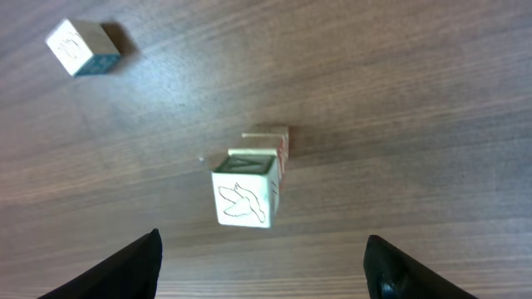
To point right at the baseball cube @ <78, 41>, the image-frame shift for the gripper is up.
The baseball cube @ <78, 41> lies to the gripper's left.
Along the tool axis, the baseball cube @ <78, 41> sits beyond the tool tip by 14.1 centimetres.
